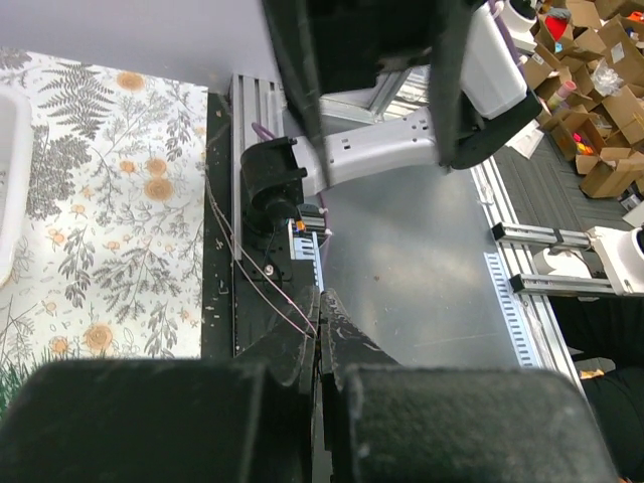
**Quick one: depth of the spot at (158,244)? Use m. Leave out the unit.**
0.528

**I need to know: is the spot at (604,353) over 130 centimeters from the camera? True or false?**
false

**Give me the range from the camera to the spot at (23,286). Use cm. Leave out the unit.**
44.7

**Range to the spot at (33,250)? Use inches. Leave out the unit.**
18.4

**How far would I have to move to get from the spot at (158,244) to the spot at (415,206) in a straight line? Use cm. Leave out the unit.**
44.7

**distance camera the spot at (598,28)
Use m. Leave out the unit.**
3.009

